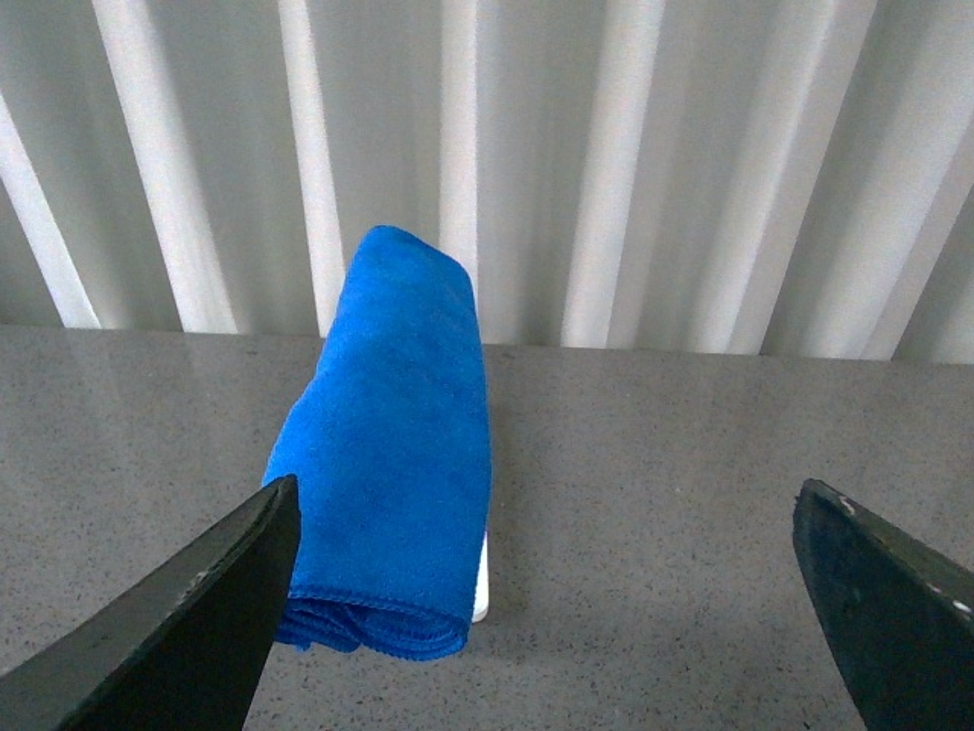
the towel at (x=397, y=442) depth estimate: 0.313 m
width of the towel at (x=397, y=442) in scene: 0.116 m
